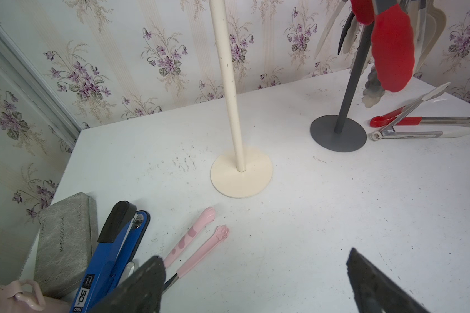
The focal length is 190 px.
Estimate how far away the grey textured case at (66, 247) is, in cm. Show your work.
Real span ≈ 16.2 cm
Edges: (63, 296), (70, 196)
Span in pixels = sqrt((70 - 63)^2 + (296 - 196)^2) = 100 px
Distance from the camera = focal length * real span / span in pixels = 190 * 16.2 / 100 = 30.8 cm
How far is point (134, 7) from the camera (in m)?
0.451
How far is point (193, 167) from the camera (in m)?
0.437
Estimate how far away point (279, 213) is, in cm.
35.2
